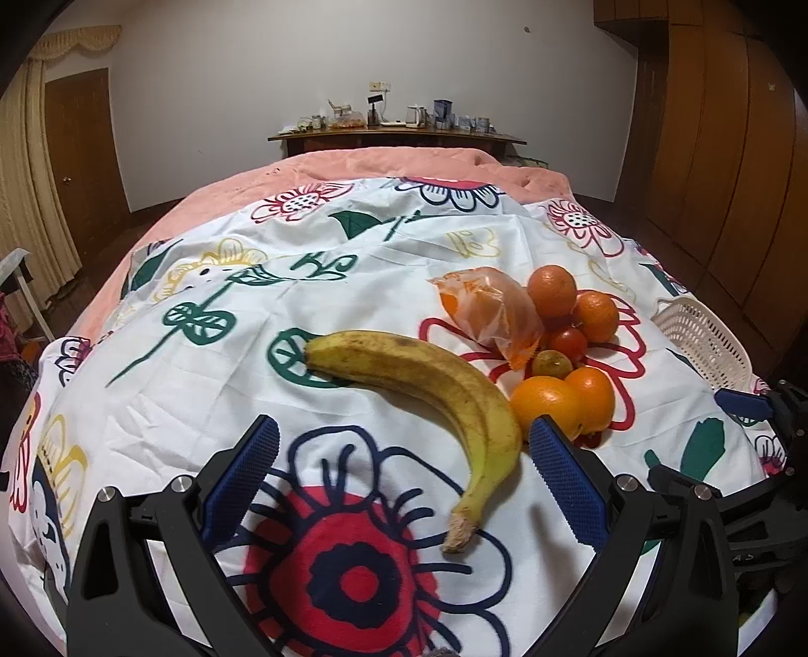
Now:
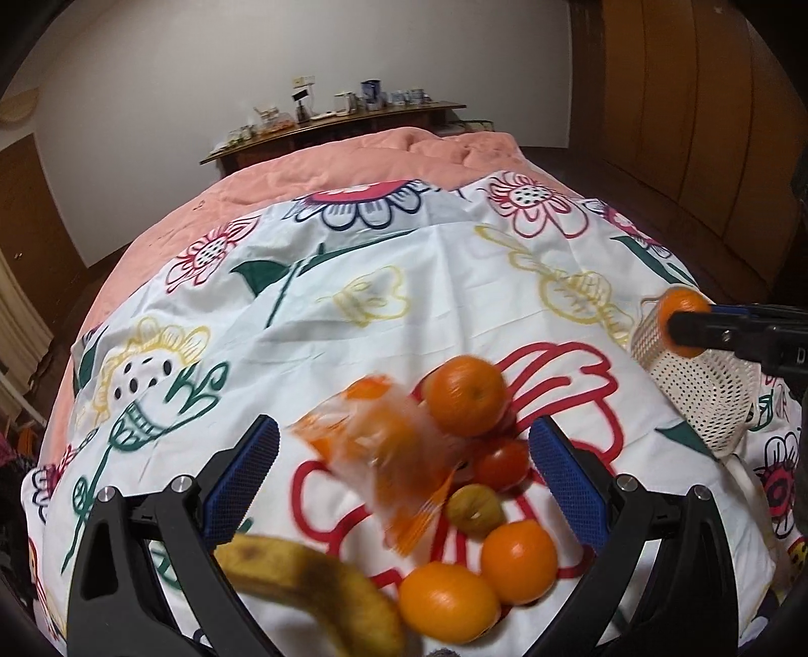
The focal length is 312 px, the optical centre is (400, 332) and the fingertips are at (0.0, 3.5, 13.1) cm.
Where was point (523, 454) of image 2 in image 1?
[583, 341]
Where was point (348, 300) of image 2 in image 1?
[457, 238]
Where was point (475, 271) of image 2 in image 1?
[544, 245]
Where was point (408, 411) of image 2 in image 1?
[517, 286]
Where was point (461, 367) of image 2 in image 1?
[552, 267]
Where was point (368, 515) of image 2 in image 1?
[477, 358]
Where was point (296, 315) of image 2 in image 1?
[416, 238]
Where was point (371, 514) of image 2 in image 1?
[481, 358]
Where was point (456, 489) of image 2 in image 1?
[539, 351]
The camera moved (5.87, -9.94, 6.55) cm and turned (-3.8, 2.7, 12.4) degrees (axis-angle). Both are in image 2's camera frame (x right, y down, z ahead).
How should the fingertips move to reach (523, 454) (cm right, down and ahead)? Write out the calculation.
Match in image 1: (583, 341)
Lens distortion: too large to triangulate
Depth ≈ 14.3 cm
Right of the camera ≈ 6.3 cm
Down from the camera ≈ 6.3 cm
From the fingertips = (right, down, depth) − fingertips = (6.3, 6.3, 14.3) − (0.0, 3.5, 13.1) = (6.3, 2.8, 1.2) cm
Between the fingers? no
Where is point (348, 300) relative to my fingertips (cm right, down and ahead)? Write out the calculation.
Match in image 1: (457, 238)
Lens distortion: small
With the camera's turn undone = (457, 238) rotated by (3.8, -2.7, -12.4) degrees = (419, 207)
Disparity in y = 207 − 300 = -93 px
Pixels from centre = 207 − 332 = -125 px
Depth = (focal length × move down − pixels from centre × move ahead) / disparity = (312 × (-9.94) − (-125) × 6.55) / (-93) = (-3101.28 − (-818.75)) / (-93) = -2282.53 / (-93) = 24.5 cm
Right of the camera = (x − centre x) × depth / focal length = (348 − 400) × 24.5 / 312 = -4.1 cm
Down from the camera = (y − centre y) × depth / focal length = (300 − 332) × 24.5 / 312 = -2.5 cm
From the fingertips = (right, down, depth) − fingertips = (-4.1, -2.5, 24.5) − (0.0, 3.5, 13.1) = (-4.1, -6.0, 11.4) cm
Between the fingers? no
